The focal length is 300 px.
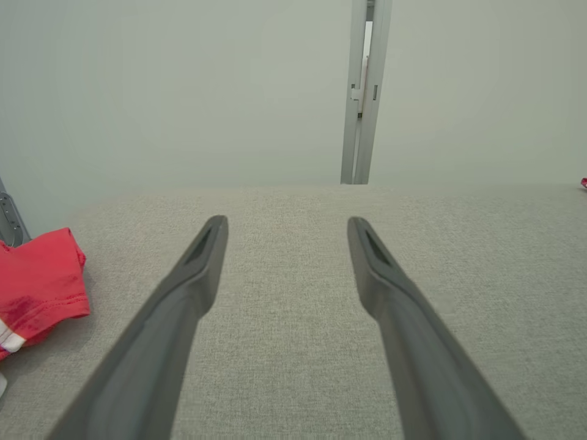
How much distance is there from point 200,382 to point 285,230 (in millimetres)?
202

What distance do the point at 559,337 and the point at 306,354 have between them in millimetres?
207

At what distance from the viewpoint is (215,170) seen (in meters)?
0.824

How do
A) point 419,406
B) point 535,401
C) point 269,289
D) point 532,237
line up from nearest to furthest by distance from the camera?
point 419,406
point 535,401
point 269,289
point 532,237

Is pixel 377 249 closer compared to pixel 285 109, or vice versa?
pixel 377 249

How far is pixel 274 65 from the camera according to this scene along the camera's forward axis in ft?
2.290

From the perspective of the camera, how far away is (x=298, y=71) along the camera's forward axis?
70.7 centimetres

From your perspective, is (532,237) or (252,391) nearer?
(252,391)

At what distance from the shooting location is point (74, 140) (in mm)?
763

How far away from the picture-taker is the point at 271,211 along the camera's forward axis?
41.9cm

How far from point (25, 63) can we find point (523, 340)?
1057mm

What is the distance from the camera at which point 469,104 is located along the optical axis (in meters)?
0.750

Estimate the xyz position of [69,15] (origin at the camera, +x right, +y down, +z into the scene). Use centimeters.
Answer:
(-51.5, -47.1, 62.1)

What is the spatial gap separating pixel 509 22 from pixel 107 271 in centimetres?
92.4

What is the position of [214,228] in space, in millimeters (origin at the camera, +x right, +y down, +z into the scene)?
(-26, 3, 96)

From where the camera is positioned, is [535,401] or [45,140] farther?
[45,140]

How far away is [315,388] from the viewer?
0.701 ft

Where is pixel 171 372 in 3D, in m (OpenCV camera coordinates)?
(-0.026, 0.033, 0.063)

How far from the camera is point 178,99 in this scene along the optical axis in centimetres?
72.6

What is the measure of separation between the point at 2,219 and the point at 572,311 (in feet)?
4.281

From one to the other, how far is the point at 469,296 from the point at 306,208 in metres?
0.223

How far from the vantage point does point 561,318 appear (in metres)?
0.262

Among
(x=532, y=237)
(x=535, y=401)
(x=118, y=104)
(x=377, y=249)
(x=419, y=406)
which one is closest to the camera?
(x=419, y=406)
